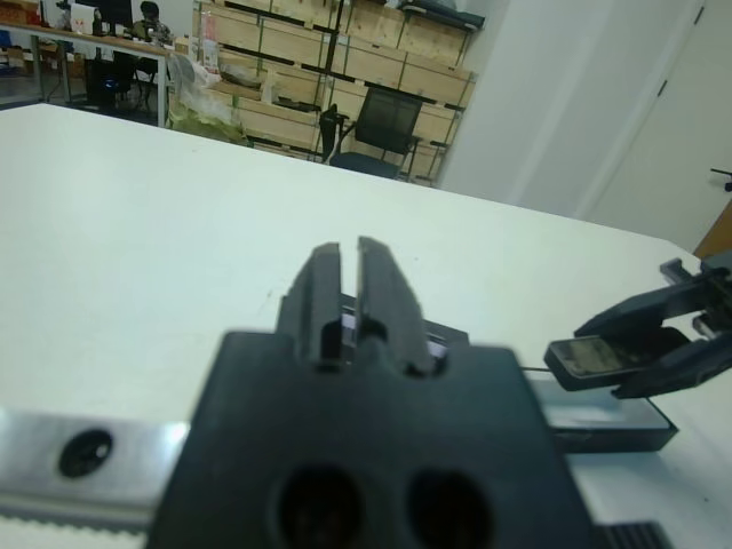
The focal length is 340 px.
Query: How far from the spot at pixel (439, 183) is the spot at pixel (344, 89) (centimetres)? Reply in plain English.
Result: The real-world distance between the spot at pixel (344, 89) and the spot at pixel (439, 183) is approximately 98.6 centimetres.
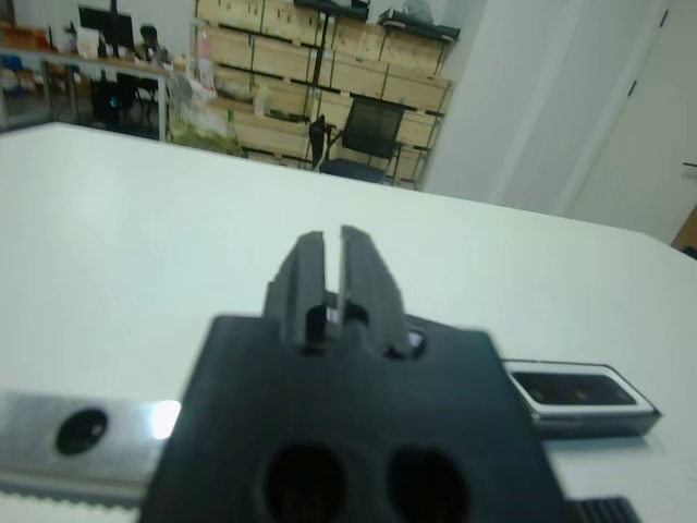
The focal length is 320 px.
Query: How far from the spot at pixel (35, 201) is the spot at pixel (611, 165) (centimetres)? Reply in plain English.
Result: The real-world distance between the spot at pixel (611, 165) and the spot at pixel (35, 201) is approximately 324.9 centimetres.
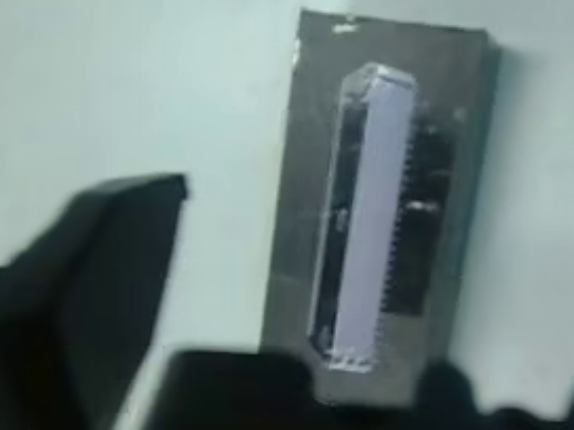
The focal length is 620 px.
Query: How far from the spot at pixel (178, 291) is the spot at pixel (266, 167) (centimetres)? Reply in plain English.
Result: The real-world distance between the spot at pixel (266, 167) and the spot at pixel (178, 291) is approximately 6.1 centimetres.
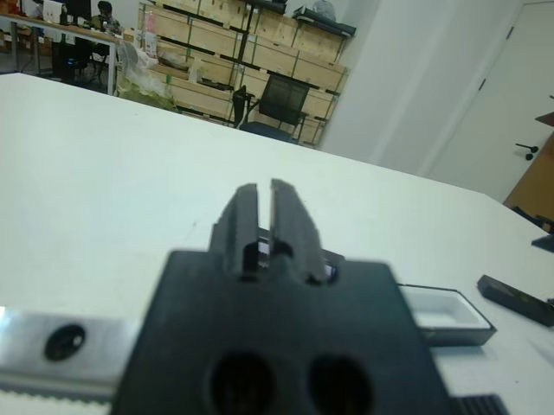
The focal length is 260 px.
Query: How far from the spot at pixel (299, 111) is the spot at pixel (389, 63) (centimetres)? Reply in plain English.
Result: The real-world distance between the spot at pixel (389, 63) and the spot at pixel (299, 111) is approximately 92.3 centimetres.
